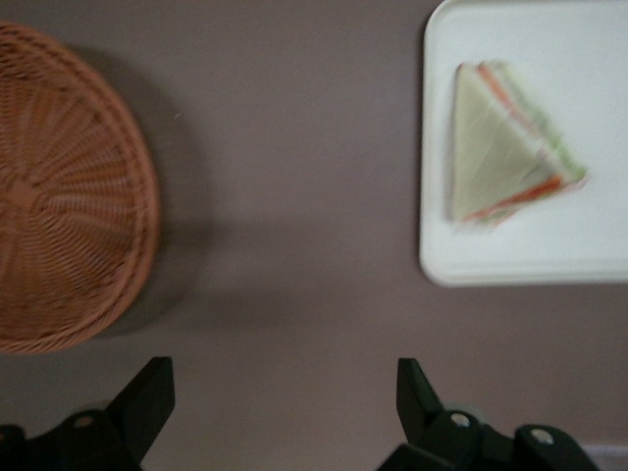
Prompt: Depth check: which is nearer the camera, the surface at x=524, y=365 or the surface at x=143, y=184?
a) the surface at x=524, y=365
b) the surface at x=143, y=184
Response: b

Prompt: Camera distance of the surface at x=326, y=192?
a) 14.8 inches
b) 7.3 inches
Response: a

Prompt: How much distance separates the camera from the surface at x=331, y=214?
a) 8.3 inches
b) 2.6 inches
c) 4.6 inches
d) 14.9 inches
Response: d

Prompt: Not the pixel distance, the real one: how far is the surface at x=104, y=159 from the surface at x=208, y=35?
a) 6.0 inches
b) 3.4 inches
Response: a

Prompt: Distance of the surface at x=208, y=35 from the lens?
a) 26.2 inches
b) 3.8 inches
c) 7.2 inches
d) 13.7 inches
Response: d

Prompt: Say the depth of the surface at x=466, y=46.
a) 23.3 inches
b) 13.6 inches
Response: b

